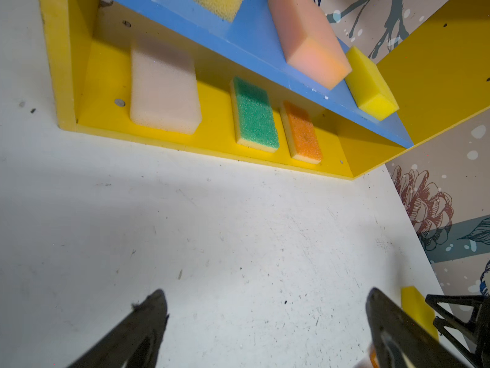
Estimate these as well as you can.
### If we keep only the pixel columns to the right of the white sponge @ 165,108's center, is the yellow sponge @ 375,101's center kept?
yes

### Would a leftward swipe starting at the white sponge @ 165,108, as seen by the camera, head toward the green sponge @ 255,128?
no

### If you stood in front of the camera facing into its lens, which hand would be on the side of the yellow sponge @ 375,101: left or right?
left

